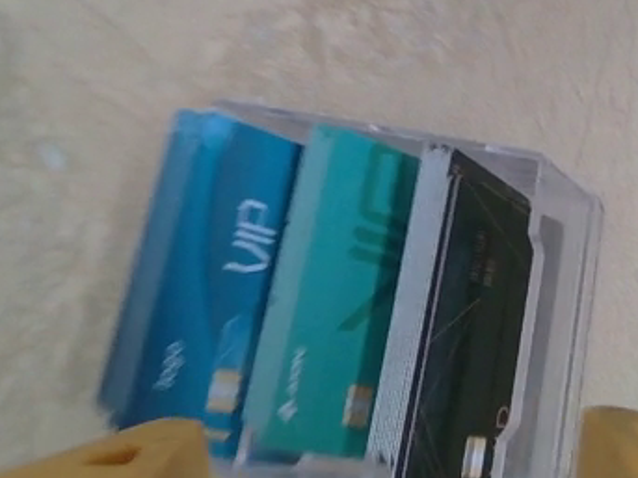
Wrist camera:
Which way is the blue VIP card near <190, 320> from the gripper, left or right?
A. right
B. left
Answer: B
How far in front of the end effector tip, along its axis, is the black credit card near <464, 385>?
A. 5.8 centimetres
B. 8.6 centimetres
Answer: B
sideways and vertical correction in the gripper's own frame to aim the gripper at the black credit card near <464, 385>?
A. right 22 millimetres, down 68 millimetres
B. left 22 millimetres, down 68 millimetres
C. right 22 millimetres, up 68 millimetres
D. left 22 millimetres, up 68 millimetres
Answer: A
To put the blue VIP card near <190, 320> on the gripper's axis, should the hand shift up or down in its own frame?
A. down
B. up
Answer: A
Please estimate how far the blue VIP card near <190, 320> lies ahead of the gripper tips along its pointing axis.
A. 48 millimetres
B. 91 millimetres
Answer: B
